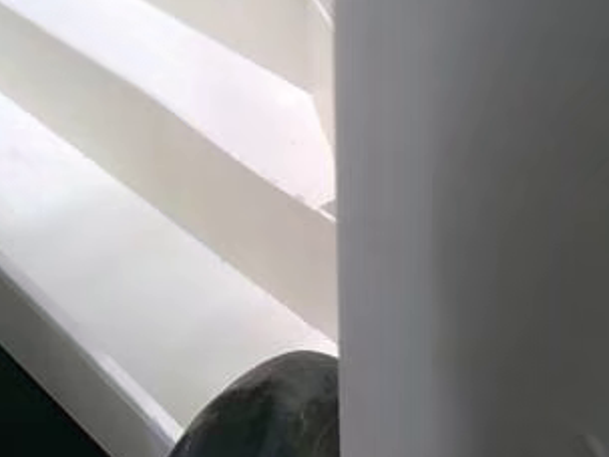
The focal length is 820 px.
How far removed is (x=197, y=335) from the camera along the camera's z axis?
0.570ft

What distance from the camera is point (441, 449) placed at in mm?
54

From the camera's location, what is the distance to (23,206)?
20.5 centimetres

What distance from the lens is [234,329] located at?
0.570ft

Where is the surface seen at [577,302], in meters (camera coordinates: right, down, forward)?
(0.017, 0.005, 0.049)

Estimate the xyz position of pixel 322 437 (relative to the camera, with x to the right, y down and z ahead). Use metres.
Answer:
(0.002, 0.018, 0.068)

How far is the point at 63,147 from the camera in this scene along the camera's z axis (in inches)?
8.93

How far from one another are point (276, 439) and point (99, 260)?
0.135m

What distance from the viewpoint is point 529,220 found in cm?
5.0

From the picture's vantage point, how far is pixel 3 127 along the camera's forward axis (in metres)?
0.228

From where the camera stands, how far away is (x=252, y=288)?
0.602ft

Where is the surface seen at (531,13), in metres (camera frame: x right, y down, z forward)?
(0.013, -0.012, 0.047)

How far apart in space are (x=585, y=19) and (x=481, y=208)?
14mm

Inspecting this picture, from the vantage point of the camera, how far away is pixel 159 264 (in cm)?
19.3
